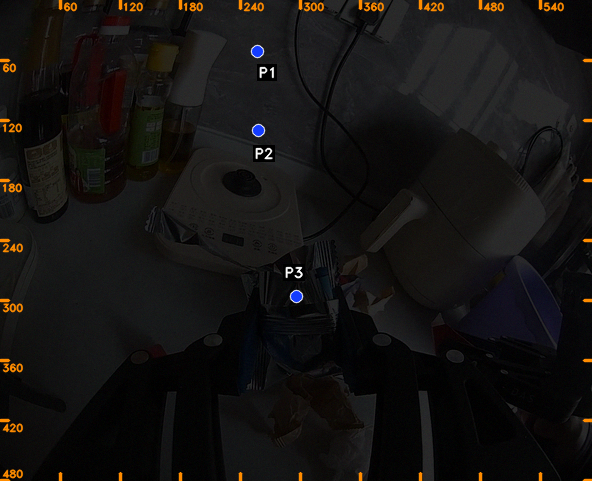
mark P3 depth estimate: 10.2 cm
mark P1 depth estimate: 28.3 cm
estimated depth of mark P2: 37.7 cm
